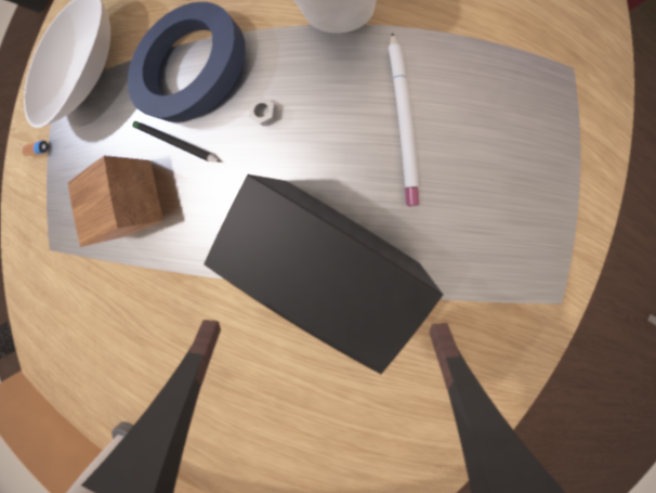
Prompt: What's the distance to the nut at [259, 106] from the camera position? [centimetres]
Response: About 20.8 centimetres

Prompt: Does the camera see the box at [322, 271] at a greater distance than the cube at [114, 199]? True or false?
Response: False

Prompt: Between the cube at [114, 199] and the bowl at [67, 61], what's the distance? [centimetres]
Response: About 27.4 centimetres

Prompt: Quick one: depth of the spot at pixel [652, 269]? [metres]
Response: About 0.928 metres

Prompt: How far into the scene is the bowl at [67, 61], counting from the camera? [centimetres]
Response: About 21.8 centimetres

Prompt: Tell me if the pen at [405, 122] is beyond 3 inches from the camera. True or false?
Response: True

